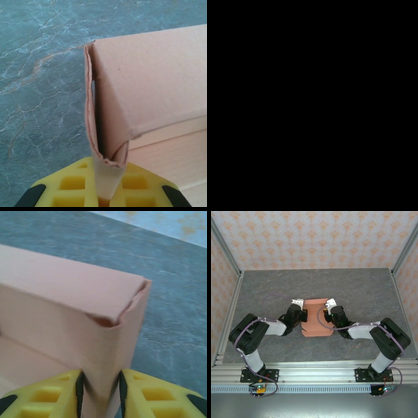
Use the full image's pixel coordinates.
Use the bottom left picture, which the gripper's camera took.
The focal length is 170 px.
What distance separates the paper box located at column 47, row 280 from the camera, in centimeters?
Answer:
9 centimeters, roughly.
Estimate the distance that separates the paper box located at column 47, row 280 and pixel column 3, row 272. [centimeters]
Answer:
It's about 3 centimeters.
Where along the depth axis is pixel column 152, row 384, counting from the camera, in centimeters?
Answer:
It's about 7 centimeters away.
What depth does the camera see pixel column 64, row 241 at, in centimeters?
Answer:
33 centimeters, roughly.
